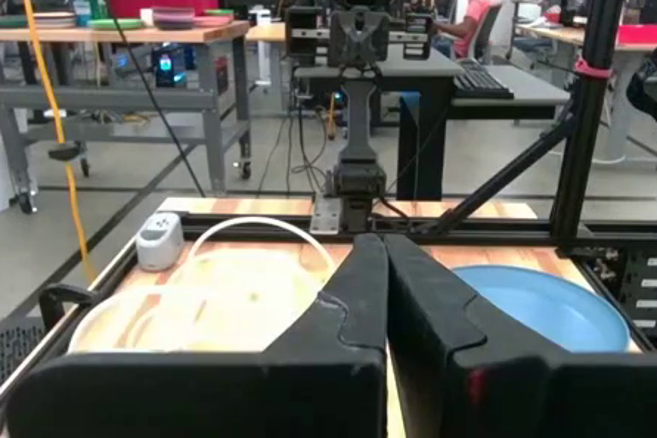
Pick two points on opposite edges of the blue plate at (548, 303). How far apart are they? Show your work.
Actual span ≈ 23.1 cm
Edge pixels: (470, 267), (626, 344)
Span in pixels = √((626 − 470)² + (344 − 267)²) = 174 px
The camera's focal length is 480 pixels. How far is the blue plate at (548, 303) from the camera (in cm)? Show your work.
Distance from the camera = focal length × actual span ÷ span in pixels = 480 × 23.1 ÷ 174 = 63.7 cm
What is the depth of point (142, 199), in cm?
297.2
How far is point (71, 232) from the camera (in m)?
2.568
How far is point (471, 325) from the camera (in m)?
0.066
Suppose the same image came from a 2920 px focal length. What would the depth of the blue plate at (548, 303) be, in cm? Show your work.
Distance from the camera = focal length × actual span ÷ span in pixels = 2920 × 23.1 ÷ 174 = 387.7 cm
